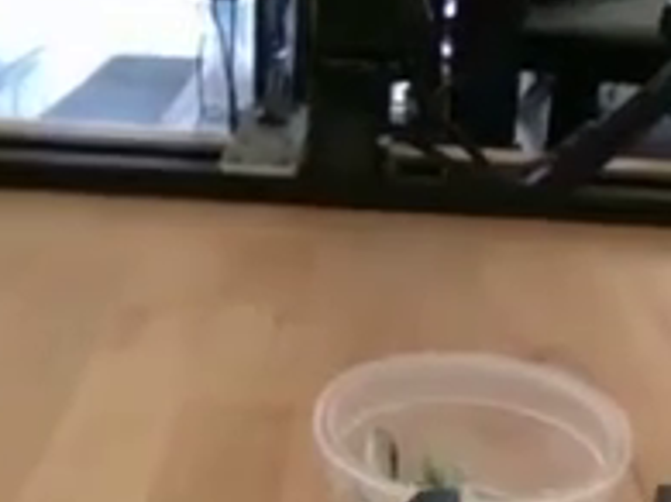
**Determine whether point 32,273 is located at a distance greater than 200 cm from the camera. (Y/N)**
N

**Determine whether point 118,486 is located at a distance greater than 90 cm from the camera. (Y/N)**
N

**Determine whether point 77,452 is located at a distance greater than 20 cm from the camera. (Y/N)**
Y

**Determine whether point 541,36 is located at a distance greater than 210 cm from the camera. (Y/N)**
N

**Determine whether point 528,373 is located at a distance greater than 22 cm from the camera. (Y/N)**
Y

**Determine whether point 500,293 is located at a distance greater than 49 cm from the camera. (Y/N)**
Y

